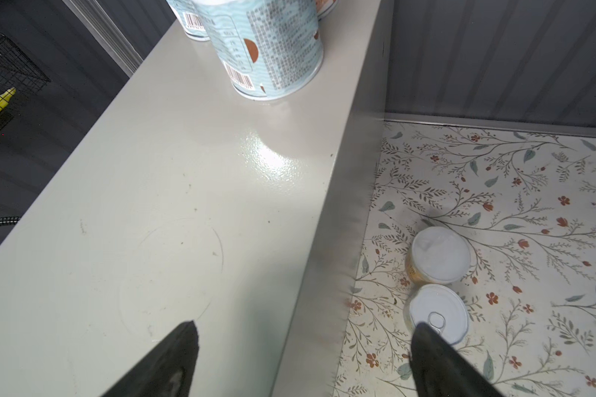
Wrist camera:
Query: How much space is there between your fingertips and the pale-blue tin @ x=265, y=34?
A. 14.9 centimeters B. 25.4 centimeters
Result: A. 14.9 centimeters
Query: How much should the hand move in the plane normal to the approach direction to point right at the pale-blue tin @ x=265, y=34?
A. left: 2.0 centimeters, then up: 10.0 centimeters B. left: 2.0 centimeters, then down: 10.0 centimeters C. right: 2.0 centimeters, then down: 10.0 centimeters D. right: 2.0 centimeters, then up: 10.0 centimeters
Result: A. left: 2.0 centimeters, then up: 10.0 centimeters
